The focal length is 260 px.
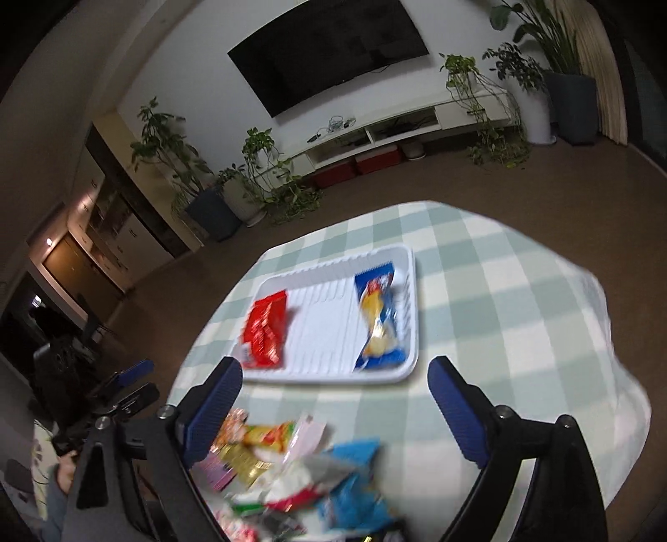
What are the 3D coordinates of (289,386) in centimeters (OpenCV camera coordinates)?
(-6.0, 13.1, 31.9)

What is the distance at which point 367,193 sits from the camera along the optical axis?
1.653 m

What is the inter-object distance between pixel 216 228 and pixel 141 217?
1.416 metres

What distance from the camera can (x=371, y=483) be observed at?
193 mm

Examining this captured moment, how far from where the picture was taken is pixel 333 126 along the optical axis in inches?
69.02

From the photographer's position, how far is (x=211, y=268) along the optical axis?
7.020 ft

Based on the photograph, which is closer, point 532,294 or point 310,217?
point 532,294

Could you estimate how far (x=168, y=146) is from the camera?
1882 mm

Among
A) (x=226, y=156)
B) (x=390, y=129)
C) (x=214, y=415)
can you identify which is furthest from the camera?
(x=226, y=156)

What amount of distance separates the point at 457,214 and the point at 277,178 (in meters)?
1.865

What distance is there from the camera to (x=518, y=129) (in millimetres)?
1238

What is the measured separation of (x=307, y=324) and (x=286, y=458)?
0.207 meters

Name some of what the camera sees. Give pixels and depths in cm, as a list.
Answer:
- red packet (265, 334): 36.5 cm
- tray (334, 375): 27.8 cm

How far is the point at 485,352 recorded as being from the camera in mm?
229

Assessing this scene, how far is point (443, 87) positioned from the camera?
1340mm

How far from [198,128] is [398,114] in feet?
6.148

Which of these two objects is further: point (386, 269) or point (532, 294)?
point (386, 269)

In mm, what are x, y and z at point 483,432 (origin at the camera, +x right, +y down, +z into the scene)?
(46, 45, 60)
